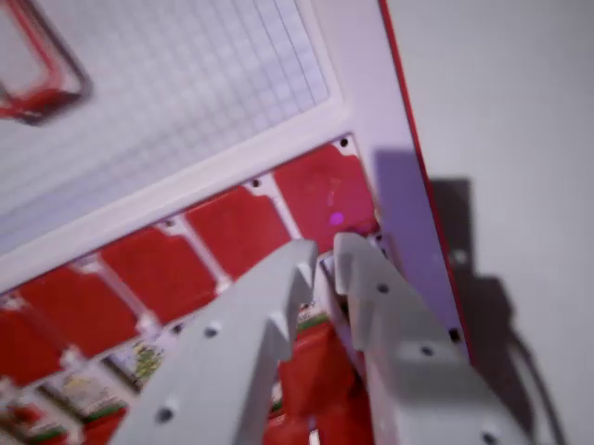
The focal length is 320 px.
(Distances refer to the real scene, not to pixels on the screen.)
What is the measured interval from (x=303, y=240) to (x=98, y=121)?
7.2 centimetres

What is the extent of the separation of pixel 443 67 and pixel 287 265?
0.119 m

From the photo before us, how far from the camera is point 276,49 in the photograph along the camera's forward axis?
0.299 ft

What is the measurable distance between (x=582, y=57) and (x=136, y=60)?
7.39 inches

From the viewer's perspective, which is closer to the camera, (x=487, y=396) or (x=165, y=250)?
(x=487, y=396)

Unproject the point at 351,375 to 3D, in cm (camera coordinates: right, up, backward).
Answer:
(2.0, -6.4, -12.4)

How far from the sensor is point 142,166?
0.098 metres

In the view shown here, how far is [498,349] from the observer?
6.60 inches

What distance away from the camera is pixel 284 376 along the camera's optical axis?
12.8cm

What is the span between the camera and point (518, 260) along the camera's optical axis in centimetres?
17.4

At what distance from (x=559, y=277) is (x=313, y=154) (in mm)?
157

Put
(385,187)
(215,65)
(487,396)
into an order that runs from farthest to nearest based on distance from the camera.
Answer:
(385,187)
(215,65)
(487,396)

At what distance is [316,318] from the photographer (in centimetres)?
14.0

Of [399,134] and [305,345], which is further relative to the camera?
[305,345]

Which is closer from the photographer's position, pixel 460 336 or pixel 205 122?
pixel 205 122

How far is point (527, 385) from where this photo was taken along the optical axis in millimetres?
163

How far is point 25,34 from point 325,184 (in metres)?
0.088

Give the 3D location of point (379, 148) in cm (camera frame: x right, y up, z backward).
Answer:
(2.7, 2.1, -10.6)

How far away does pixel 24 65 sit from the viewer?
0.083m

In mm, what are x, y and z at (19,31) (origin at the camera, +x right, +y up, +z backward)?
(-70, 45, -79)

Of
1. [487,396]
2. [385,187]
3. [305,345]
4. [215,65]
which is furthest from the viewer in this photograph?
[305,345]

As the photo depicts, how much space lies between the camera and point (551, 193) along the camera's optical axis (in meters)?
0.174
